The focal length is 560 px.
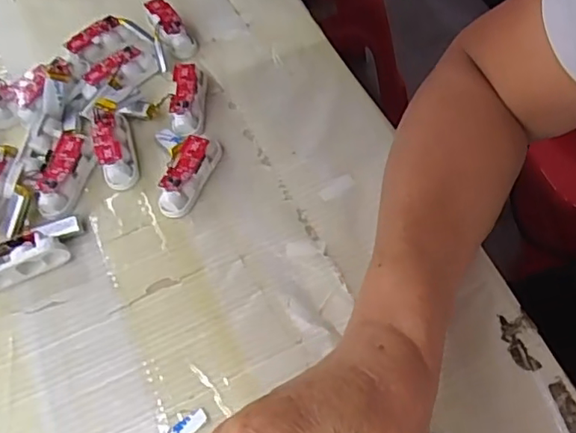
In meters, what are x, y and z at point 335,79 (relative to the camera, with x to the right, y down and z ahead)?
(0.039, -0.106, 0.439)

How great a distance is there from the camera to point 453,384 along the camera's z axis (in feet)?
1.003

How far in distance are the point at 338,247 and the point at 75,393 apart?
17.0 centimetres

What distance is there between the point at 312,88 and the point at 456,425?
26.4 centimetres

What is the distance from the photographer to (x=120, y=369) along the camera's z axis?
34.8cm

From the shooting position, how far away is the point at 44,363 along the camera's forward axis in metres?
0.358

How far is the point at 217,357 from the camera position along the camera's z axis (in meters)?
0.340

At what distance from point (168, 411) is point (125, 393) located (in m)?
0.028

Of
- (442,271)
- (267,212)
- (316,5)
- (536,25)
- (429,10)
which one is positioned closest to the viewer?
(442,271)

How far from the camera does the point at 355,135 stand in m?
0.412

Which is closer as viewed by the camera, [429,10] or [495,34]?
[495,34]

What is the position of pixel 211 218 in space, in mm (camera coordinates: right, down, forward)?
(-48, 2, 390)

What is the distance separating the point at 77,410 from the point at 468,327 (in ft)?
0.736

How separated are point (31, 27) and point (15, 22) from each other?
0.053 ft

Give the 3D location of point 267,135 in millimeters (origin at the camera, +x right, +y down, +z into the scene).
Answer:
(-12, -58, 415)

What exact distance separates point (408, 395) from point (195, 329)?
0.562 feet

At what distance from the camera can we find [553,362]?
11.71 inches

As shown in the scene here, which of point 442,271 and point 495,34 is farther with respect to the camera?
point 495,34

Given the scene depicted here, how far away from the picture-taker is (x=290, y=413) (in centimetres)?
20.0

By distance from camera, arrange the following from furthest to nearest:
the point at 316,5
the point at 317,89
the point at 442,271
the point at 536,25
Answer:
the point at 316,5 → the point at 317,89 → the point at 536,25 → the point at 442,271

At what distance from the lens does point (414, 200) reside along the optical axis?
0.944 feet

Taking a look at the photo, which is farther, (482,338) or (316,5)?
(316,5)

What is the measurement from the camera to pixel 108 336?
1.180 ft
